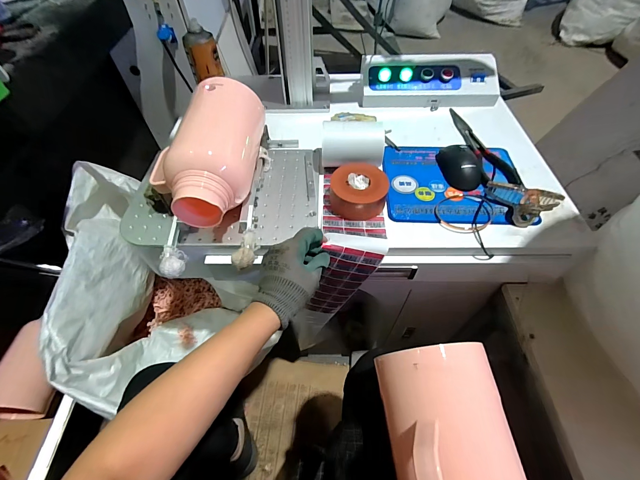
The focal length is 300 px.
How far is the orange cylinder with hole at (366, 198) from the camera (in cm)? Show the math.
Edge pixels: (329, 191), (388, 191)
True size: about 10.0 cm
Size in the image = 388 - 329 = 59 px
Depth = focal length * true size / size in the image = 300 * 10.0 / 59 = 50.8 cm
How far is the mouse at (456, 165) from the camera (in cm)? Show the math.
Edge pixels: (437, 165), (482, 166)
True size: about 8.3 cm
Size in the image = sqrt((482 - 437)^2 + (166 - 165)^2) = 45 px
Depth = focal length * true size / size in the image = 300 * 8.3 / 45 = 55.3 cm
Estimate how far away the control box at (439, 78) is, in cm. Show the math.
Edge pixels: (362, 83), (499, 80)
True size: about 32.2 cm
Size in the image = sqrt((499 - 362)^2 + (83 - 80)^2) = 137 px
Depth = focal length * true size / size in the image = 300 * 32.2 / 137 = 70.5 cm
